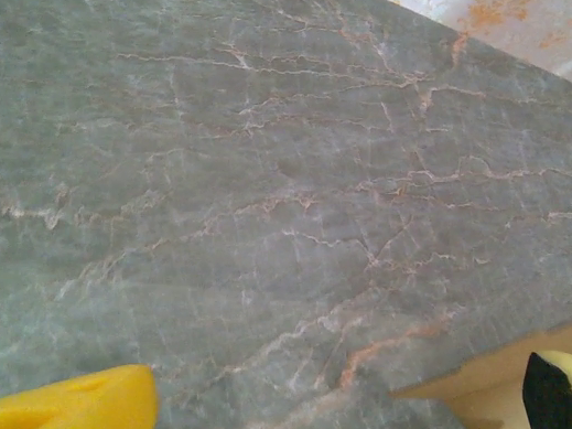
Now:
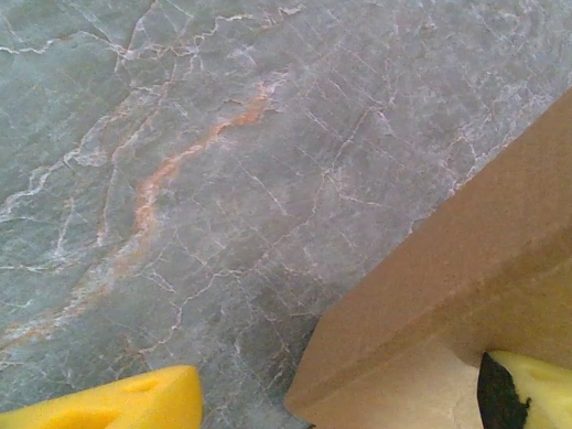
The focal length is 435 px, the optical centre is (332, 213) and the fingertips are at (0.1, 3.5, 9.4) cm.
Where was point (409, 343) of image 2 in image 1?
out of view
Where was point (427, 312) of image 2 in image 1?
out of view
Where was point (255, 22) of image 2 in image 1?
[455, 263]
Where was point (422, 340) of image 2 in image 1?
out of view
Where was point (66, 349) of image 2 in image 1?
out of view
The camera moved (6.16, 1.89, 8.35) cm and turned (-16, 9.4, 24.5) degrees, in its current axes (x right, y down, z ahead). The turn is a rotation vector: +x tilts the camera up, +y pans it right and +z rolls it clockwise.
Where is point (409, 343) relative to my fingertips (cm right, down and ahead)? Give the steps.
Same point in image 1: out of view, so can't triangulate
Depth by eye ≈ 9.8 cm
Right of the camera = (x - centre x) · depth / focal length = (409 - 332) · 9.8 / 435 = 1.7 cm
Down from the camera = (y - centre y) · depth / focal length = (343 - 213) · 9.8 / 435 = 2.9 cm
Offset = (right, down, depth) - fingertips = (1.7, 2.9, 9.8) - (0.1, 3.5, 9.4) = (1.6, -0.6, 0.4) cm
Would the fingertips close on that exact spot? maybe
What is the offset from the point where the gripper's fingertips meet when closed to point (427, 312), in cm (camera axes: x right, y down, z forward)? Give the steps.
Same point in image 1: out of view, so can't triangulate
Depth by eye ≈ 9.4 cm
Right of the camera = (x - centre x) · depth / focal length = (427 - 332) · 9.4 / 435 = 2.1 cm
Down from the camera = (y - centre y) · depth / focal length = (312 - 213) · 9.4 / 435 = 2.1 cm
Offset = (right, down, depth) - fingertips = (2.1, 2.1, 9.4) - (0.1, 3.5, 9.4) = (2.0, -1.4, 0.0) cm
Would the fingertips close on that exact spot? maybe
